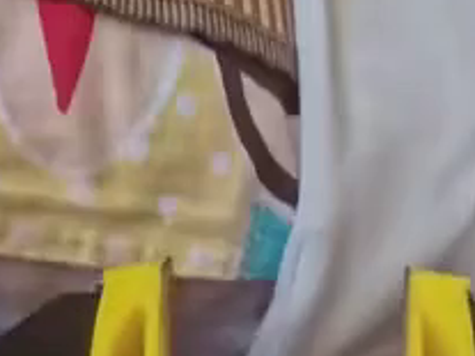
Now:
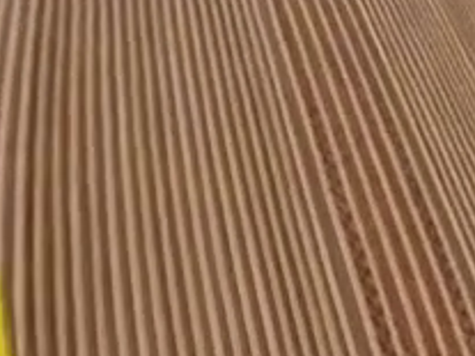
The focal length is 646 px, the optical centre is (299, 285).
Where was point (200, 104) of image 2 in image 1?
out of view
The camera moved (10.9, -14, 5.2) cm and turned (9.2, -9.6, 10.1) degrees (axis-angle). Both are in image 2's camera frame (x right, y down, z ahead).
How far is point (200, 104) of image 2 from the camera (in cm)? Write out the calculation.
Match in image 1: out of view, so can't triangulate
Depth by eye ≈ 34.0 cm
